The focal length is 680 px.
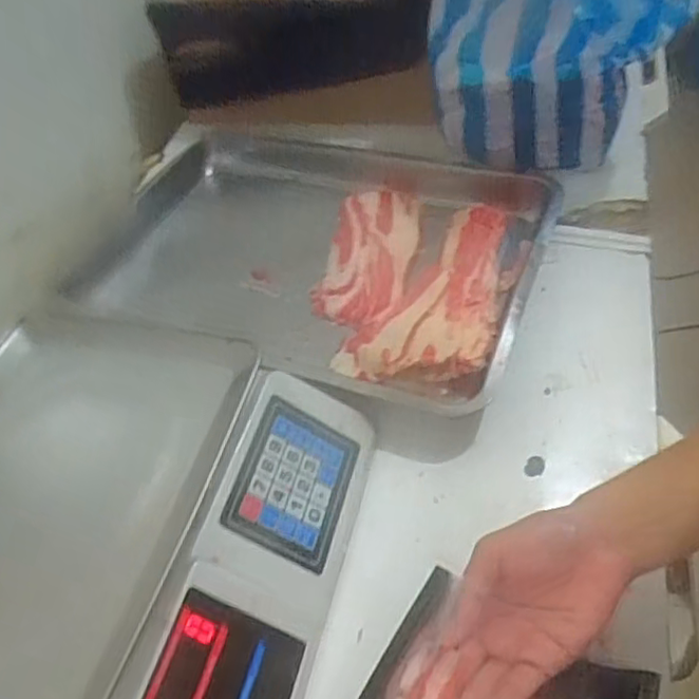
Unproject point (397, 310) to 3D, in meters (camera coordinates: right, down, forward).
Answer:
(0.050, -0.040, 0.701)

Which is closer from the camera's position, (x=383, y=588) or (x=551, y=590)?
(x=551, y=590)

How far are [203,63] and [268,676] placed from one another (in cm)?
78.5

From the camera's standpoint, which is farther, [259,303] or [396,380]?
[259,303]

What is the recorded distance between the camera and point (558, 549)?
0.435 m

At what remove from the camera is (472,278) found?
27.32 inches

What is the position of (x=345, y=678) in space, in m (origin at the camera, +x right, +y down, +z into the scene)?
(-0.003, 0.238, 0.489)

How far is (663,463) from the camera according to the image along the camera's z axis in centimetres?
44.8

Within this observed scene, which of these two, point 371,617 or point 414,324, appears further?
point 414,324

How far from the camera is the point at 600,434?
1.973ft

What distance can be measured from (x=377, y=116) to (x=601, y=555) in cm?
63.0

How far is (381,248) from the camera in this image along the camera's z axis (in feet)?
2.439

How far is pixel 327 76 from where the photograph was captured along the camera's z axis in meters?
0.884

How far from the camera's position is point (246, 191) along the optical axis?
33.16 inches

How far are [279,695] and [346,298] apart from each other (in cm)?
38.7

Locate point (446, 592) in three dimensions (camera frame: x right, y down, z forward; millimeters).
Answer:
(65, 164, 457)

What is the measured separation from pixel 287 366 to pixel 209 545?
180mm

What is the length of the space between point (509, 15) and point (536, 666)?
0.612 metres

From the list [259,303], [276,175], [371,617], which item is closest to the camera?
[371,617]

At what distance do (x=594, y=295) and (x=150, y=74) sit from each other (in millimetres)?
673

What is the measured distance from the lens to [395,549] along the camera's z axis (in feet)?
1.786

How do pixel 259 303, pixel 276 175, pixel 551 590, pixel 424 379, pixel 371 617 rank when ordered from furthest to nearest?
pixel 276 175 → pixel 259 303 → pixel 424 379 → pixel 371 617 → pixel 551 590

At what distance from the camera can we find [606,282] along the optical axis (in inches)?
27.89
